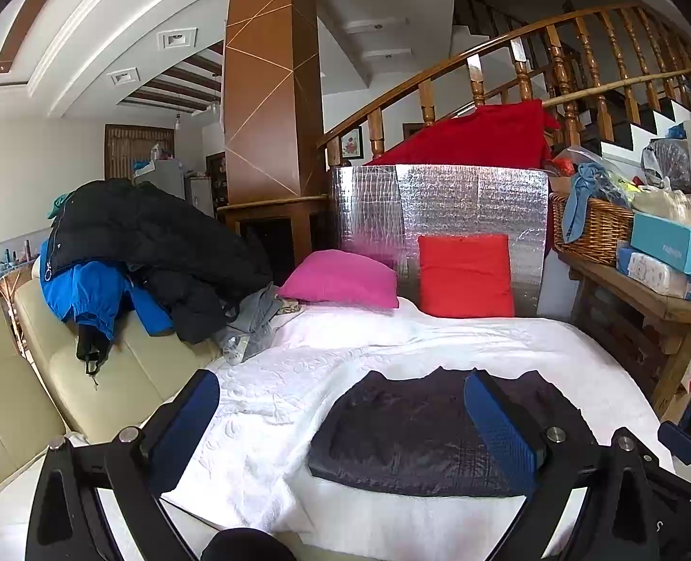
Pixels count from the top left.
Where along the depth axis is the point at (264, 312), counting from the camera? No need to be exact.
92 cm
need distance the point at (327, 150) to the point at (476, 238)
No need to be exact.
80 cm
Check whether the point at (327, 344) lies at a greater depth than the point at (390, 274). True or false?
False
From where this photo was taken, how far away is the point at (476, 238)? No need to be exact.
117 cm
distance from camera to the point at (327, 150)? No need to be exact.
131 cm
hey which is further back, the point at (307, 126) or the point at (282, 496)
The point at (307, 126)
